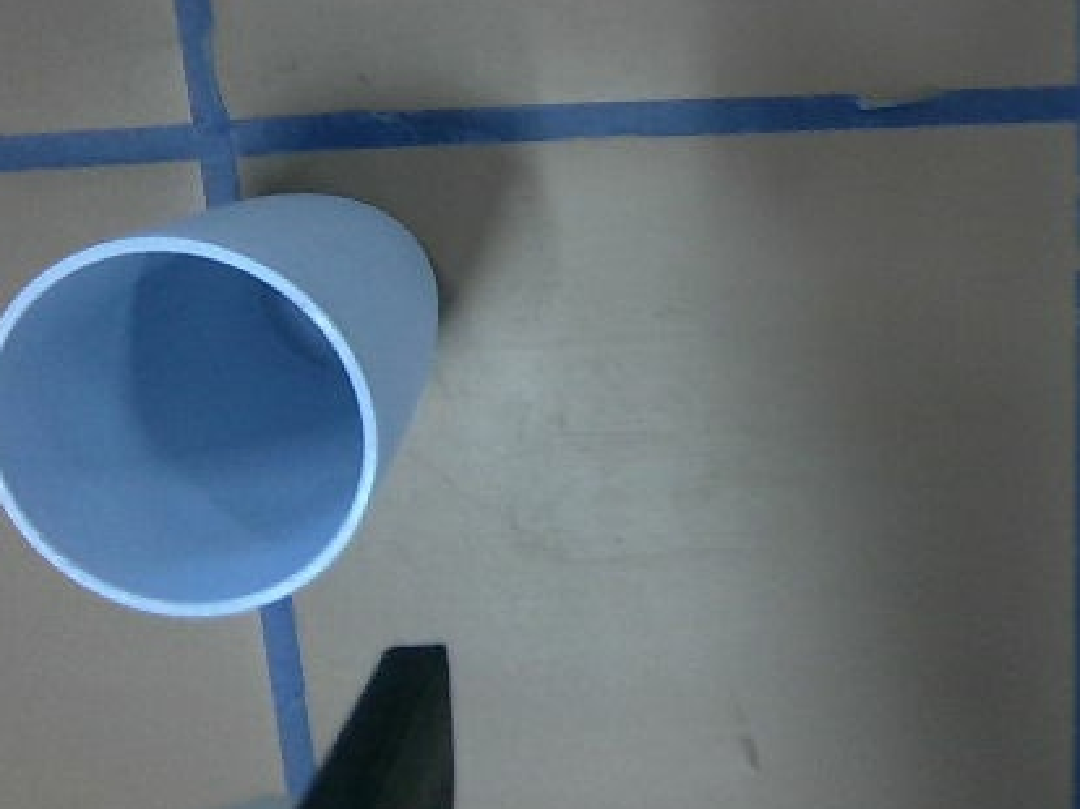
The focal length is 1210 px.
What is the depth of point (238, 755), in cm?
37.0
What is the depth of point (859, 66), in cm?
32.2
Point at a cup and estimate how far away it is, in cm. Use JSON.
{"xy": [196, 395], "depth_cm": 30.5}
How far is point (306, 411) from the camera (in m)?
0.328
